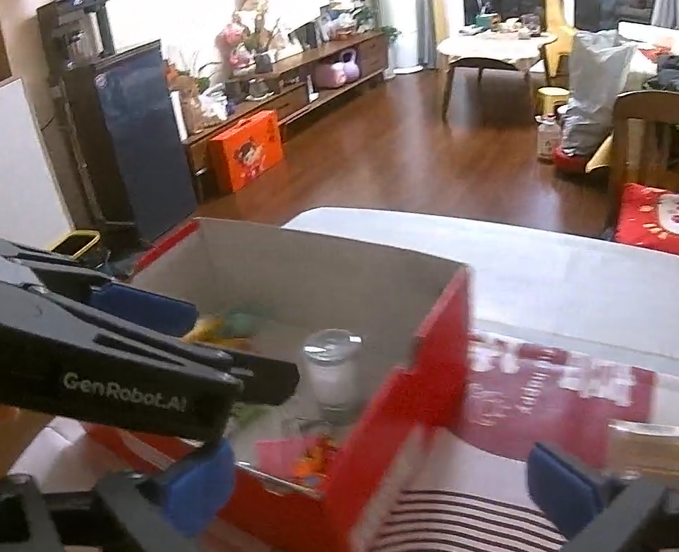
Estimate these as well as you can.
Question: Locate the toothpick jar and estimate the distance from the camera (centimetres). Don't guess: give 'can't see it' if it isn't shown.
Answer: (662, 450), 28 centimetres

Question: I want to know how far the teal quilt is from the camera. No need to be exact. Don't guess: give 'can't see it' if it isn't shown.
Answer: can't see it

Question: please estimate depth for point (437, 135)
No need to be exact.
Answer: 315 centimetres.

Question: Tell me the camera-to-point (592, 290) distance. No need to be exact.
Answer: 50 centimetres.

